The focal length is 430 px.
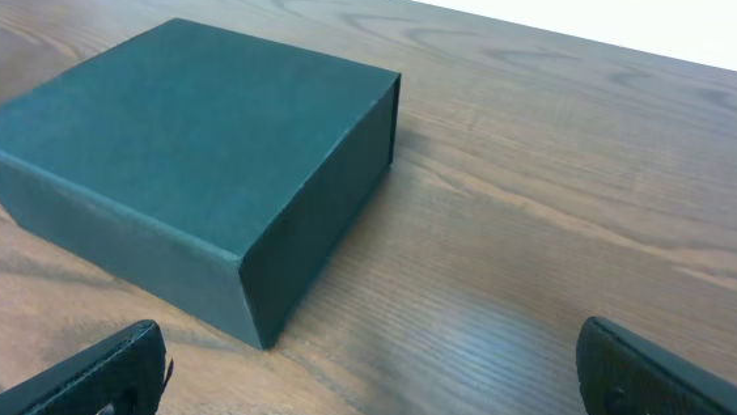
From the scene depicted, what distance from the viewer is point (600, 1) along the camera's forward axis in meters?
0.527

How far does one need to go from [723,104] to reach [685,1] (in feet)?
0.487

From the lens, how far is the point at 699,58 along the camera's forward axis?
517mm

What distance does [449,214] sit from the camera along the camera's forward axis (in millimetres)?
313

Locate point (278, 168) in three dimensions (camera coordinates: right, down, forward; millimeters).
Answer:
(-46, -20, 216)

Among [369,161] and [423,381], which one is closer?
[423,381]

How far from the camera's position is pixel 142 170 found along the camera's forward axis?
0.694ft

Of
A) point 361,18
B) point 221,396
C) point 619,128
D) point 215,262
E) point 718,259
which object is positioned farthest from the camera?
point 361,18

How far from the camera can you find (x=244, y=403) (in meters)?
0.217

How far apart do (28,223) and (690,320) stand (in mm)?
421

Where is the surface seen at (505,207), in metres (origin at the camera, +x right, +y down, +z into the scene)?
(0.103, 0.000, 0.320)

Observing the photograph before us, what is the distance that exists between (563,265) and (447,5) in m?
0.461

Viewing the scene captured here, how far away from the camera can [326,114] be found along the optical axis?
0.251 metres

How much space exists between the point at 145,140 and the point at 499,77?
36.0cm

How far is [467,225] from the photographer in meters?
0.305

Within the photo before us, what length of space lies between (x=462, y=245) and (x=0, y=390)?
274mm

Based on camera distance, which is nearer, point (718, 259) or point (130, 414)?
point (130, 414)

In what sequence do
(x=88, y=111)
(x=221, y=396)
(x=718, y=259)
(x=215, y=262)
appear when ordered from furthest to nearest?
1. (x=718, y=259)
2. (x=88, y=111)
3. (x=221, y=396)
4. (x=215, y=262)

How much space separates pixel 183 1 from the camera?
56.8 centimetres

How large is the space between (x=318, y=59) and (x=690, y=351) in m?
0.295

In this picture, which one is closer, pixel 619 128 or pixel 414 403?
pixel 414 403

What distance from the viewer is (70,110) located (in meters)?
0.245

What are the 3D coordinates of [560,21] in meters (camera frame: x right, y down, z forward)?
(0.256, -0.247, 0.558)
